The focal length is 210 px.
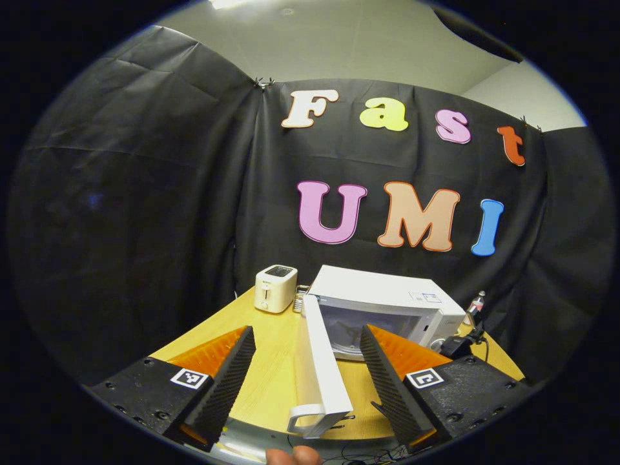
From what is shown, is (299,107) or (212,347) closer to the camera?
(212,347)

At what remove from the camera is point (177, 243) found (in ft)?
2.13

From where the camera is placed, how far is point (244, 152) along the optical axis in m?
0.94

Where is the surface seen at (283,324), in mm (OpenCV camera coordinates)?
(-90, 360, 644)

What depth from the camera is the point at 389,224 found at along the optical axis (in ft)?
2.74

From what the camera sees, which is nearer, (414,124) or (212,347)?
(212,347)

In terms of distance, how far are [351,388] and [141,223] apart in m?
0.81

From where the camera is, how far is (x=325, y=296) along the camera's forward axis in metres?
0.44

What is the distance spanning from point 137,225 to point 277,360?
2.042ft

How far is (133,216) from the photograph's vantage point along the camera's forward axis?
0.46 meters

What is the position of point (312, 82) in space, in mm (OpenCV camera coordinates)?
(15, -1022, 931)

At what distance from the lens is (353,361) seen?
18.56 inches

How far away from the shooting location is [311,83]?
0.93 m

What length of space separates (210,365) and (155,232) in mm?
673

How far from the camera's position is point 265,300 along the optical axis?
68.5 cm

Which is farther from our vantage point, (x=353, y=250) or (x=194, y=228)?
(x=353, y=250)

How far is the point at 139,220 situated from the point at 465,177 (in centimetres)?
130.0
